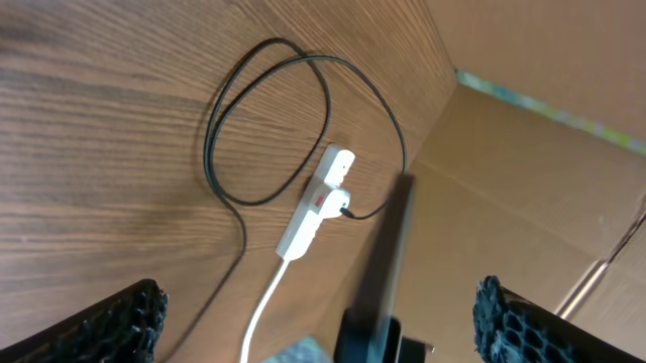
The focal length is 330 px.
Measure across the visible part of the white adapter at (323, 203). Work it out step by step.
True size ≈ 20.8 cm
Edges: (296, 259), (350, 151)
Apparent size = √((350 - 296)² + (259 - 151)²) = 121 px
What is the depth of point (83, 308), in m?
0.32
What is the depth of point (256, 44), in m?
0.32
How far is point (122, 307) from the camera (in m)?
0.08
